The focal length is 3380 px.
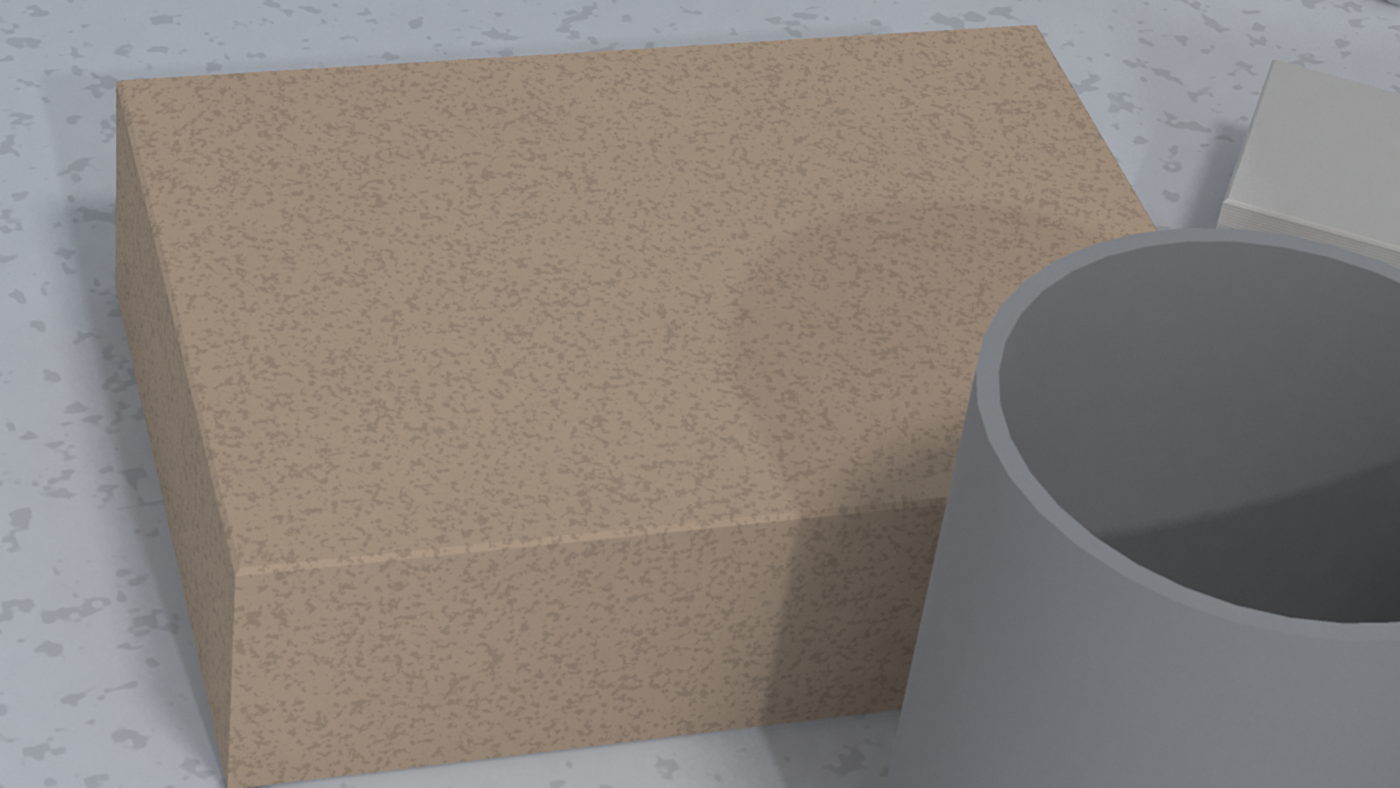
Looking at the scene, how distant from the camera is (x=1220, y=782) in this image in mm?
426

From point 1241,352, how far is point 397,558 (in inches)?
4.91

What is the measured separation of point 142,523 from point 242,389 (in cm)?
5.2

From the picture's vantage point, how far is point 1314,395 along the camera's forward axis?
0.48 m

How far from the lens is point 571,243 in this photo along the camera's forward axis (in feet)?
1.80

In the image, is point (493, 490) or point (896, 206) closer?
point (493, 490)

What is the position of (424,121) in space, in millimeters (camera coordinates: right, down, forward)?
(-46, -46, 569)

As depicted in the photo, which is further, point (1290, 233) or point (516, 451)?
point (1290, 233)

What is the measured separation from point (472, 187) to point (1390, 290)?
161 mm

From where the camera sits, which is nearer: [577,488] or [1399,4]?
[577,488]

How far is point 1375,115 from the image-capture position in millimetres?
639

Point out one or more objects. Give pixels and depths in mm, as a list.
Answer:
- box [577,376]: 522 mm

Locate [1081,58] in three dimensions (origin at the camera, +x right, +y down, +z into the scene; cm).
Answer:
(7.8, -6.8, 68.9)

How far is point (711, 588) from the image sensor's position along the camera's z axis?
20.04 inches

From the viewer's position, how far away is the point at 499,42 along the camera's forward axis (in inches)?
26.38

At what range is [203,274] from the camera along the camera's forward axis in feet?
1.74

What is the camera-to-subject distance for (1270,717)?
1.372ft

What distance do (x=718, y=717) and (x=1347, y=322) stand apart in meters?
0.12
